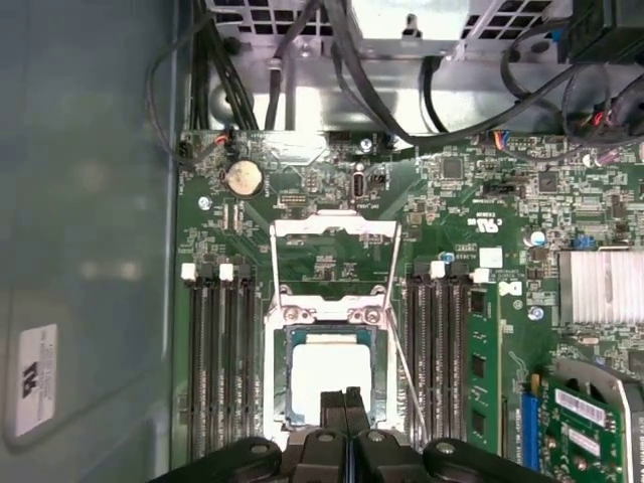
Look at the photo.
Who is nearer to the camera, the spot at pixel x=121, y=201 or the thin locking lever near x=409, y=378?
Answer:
The spot at pixel x=121, y=201.
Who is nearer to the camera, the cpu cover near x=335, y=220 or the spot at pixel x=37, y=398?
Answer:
The spot at pixel x=37, y=398.
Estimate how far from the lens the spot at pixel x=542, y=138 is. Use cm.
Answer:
24.0 cm.
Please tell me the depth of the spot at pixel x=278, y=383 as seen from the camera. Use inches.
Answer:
8.9 in.
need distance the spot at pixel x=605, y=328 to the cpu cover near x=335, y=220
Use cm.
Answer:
17.2 cm.
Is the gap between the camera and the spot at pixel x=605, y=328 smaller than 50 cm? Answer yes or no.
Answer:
Yes.
